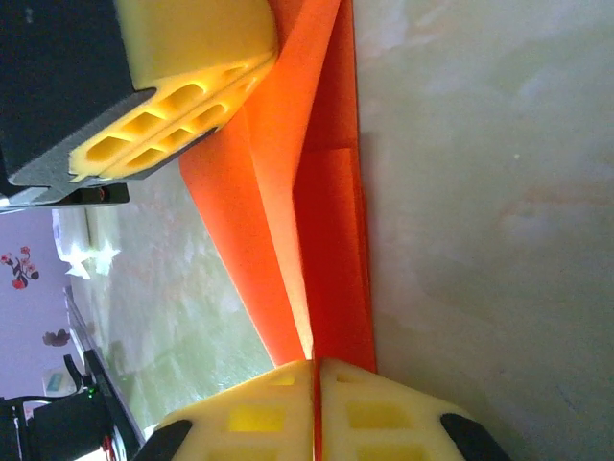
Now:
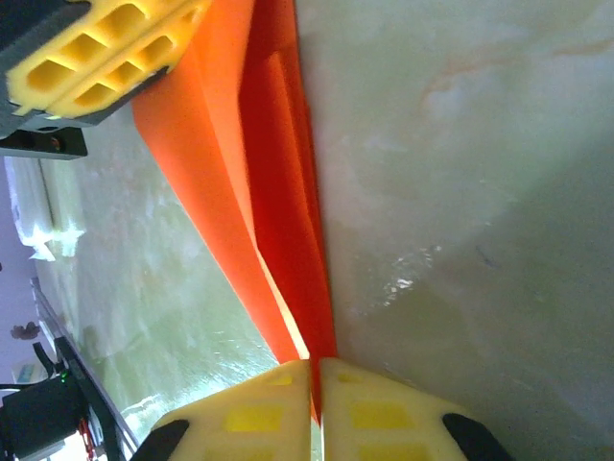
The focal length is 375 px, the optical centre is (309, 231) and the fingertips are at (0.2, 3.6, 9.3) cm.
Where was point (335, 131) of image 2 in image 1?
[395, 228]
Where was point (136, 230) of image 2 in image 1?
[174, 271]
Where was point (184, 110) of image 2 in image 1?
[230, 167]
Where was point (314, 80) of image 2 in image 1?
[374, 175]
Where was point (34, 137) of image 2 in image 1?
[82, 192]
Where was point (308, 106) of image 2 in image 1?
[366, 197]
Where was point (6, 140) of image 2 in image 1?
[58, 202]
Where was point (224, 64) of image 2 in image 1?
[277, 136]
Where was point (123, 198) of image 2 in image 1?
[162, 237]
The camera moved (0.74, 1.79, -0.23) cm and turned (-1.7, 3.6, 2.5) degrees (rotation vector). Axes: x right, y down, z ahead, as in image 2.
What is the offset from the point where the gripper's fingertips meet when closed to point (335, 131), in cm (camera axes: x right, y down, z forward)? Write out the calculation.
Match in image 1: (395, 228)
Lens distortion: small
With the camera's turn undone = (395, 228) rotated by (1.7, -3.6, -2.5) degrees = (370, 214)
Disparity in y = 214 - 131 = 83 px
Pixels from centre = 214 - 231 = -17 px
Depth = (focal length · move down - pixels from centre · move ahead) / disparity = (375 · 1.79 - (-17) · (-0.23)) / 83 = (671.25 - 3.91) / 83 = 667.34 / 83 = 8.0 cm
Right of the camera = (x - centre x) · depth / focal length = (335 - 309) · 8.0 / 375 = 0.6 cm
Down from the camera = (y - centre y) · depth / focal length = (131 - 231) · 8.0 / 375 = -2.1 cm
From the fingertips = (right, down, depth) - fingertips = (0.6, -2.1, 8.0) - (0.2, 3.6, 9.3) = (0.4, -5.7, -1.3) cm
Would closing now pinch that exact spot? no
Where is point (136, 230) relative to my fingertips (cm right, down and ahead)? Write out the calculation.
Match in image 1: (174, 271)
Lens distortion: small
With the camera's turn undone = (174, 271) rotated by (1.7, -3.6, -2.5) degrees = (149, 267)
Disparity in y = 267 - 230 = 37 px
Pixels from centre = 267 - 231 = 36 px
Depth = (focal length · move down - pixels from centre · move ahead) / disparity = (375 · 1.79 - 36 · (-0.23)) / 37 = (671.25 - (-8.28)) / 37 = 679.53 / 37 = 18.4 cm
Right of the camera = (x - centre x) · depth / focal length = (136 - 309) · 18.4 / 375 = -8.5 cm
Down from the camera = (y - centre y) · depth / focal length = (230 - 231) · 18.4 / 375 = 0.0 cm
From the fingertips = (right, down, depth) - fingertips = (-8.5, 0.0, 18.4) - (0.2, 3.6, 9.3) = (-8.7, -3.6, 9.1) cm
Would closing now pinch that exact spot? no
